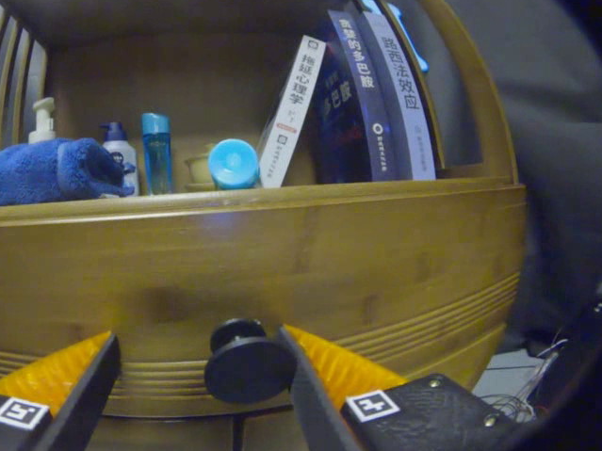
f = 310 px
Query: Depth-wise, the tall blue bottle at (156, 152) or the round black knob at (248, 365): which comes first?
Result: the round black knob
Query: Need depth of the white pump bottle at (42, 120) from the camera.
Result: about 293 mm
Query: Is it point (56, 84) or the countertop at (386, 191) that's farther from the camera?
Result: point (56, 84)
Query: I need to know: is point (65, 102) over 280 mm from the camera?
Result: yes
Query: Which of the two, point (172, 4) or the rolled blue towel at (24, 174), is further from the camera?
Result: point (172, 4)
